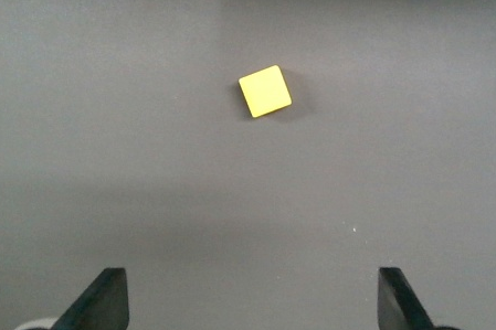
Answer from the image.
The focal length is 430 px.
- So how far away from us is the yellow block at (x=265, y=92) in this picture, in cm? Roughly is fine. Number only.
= 51
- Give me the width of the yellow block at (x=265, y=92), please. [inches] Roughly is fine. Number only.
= 2
